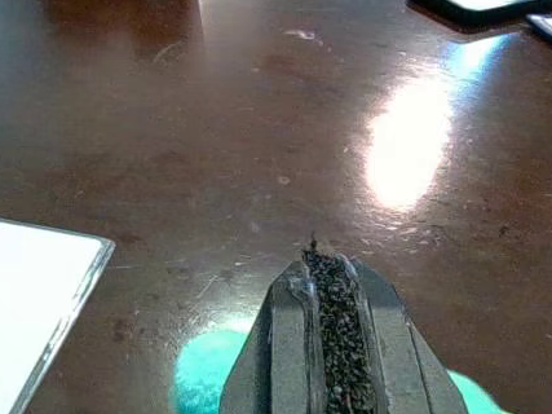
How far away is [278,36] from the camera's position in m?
0.409

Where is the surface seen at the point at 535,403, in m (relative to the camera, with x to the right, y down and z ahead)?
(0.089, 0.067, 0.179)

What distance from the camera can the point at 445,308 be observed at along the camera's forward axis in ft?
0.689

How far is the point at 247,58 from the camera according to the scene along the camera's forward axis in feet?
1.224

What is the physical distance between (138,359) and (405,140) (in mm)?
200

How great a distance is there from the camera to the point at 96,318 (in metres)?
0.190

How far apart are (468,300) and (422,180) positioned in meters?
0.082

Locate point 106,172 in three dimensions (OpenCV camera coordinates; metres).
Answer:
(-0.083, -0.016, 0.257)

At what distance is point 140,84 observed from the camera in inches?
12.98

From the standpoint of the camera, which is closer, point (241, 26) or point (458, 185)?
point (458, 185)

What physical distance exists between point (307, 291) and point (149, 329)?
0.116m

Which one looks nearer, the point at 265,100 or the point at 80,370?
the point at 80,370

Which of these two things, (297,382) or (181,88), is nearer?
(297,382)

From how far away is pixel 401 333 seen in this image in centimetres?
8.0

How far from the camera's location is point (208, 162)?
0.895 ft

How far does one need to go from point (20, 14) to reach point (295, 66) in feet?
0.693

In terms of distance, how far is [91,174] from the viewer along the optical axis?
255 millimetres
